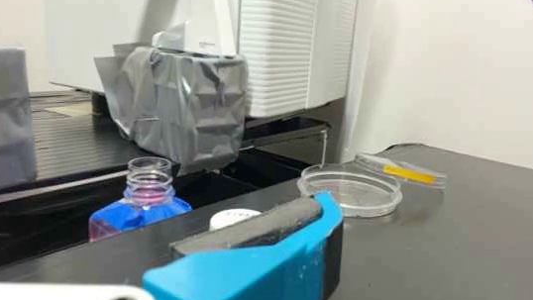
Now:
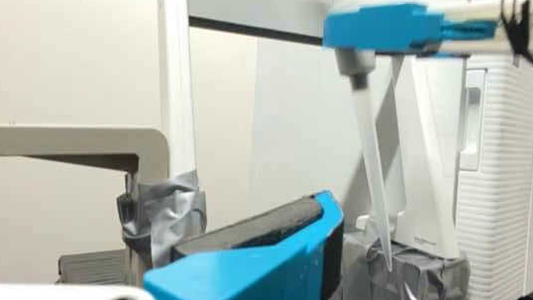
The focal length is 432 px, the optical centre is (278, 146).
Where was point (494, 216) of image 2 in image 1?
[273, 21]
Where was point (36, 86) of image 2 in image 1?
out of view
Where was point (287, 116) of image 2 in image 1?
out of view
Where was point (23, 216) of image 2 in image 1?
out of view
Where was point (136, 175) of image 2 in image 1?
out of view
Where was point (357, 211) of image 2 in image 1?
[154, 31]
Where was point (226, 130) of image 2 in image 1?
out of view
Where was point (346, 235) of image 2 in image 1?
[136, 47]
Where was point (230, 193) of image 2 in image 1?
[43, 49]
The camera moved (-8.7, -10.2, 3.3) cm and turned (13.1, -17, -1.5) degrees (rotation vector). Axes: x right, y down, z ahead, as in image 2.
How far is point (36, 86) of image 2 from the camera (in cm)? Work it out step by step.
Same point in image 1: out of view, so can't triangulate
Depth ≈ 84.7 cm
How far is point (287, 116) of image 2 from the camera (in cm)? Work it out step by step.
Same point in image 1: out of view, so can't triangulate
Depth ≈ 66.7 cm
